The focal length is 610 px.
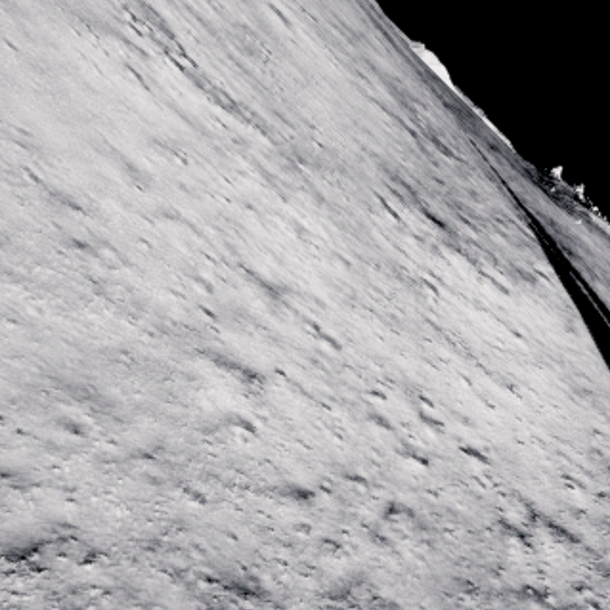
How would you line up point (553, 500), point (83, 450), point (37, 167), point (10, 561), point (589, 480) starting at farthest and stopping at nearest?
1. point (589, 480)
2. point (553, 500)
3. point (37, 167)
4. point (83, 450)
5. point (10, 561)

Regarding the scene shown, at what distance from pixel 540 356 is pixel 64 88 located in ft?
64.7

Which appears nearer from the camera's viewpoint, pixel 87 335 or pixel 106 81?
pixel 87 335

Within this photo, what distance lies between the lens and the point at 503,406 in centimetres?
2065

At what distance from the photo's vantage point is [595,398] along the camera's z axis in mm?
26703

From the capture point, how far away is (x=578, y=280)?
141 ft

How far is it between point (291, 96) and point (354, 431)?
520 inches

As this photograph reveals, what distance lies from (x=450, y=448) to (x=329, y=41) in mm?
20396

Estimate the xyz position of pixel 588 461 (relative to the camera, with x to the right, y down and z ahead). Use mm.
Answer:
(11107, 6064, 22027)

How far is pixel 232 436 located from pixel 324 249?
27.1 ft

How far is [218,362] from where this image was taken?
1305 cm

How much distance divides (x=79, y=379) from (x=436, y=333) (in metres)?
12.9

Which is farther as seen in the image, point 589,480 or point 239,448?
point 589,480

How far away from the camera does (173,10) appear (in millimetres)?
20245

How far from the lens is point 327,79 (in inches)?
1054

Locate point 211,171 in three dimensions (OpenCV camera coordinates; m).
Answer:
(-2.21, -3.21, 16.96)

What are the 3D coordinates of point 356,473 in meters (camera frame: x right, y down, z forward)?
(1.20, 3.90, 13.72)

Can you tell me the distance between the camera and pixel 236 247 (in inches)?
623

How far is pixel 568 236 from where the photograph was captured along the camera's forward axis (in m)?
64.7

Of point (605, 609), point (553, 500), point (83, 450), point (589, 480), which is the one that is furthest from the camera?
point (589, 480)

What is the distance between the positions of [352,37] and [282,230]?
20.0 meters

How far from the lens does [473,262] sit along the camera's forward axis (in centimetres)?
2678
